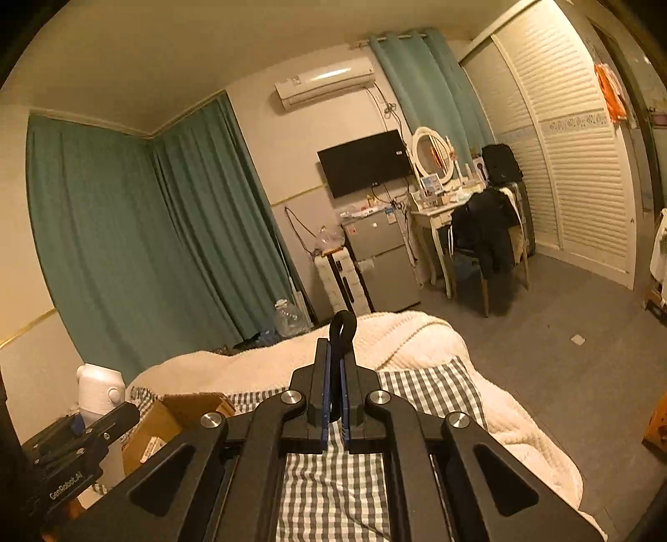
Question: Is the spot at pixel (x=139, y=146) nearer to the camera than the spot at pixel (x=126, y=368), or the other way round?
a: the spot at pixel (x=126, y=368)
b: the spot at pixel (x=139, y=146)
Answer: a

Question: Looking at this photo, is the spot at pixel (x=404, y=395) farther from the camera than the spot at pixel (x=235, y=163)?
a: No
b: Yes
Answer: a

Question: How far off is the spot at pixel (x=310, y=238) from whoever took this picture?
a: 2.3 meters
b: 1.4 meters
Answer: a

